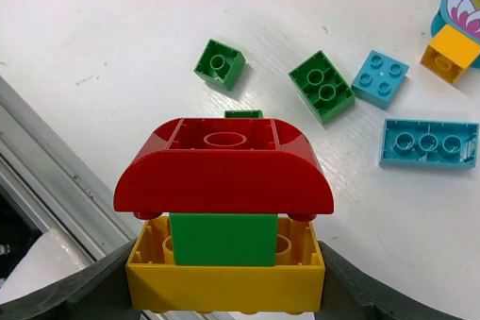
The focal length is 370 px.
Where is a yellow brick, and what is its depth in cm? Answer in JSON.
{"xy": [224, 287], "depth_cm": 11.8}
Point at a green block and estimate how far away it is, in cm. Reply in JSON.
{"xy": [223, 240], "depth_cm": 11.0}
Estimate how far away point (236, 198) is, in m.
0.10
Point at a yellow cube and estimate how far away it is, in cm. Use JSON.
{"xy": [446, 58], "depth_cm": 26.1}
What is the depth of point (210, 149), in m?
0.10
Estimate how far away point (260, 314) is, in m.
0.32
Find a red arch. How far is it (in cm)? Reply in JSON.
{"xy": [223, 166], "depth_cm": 9.8}
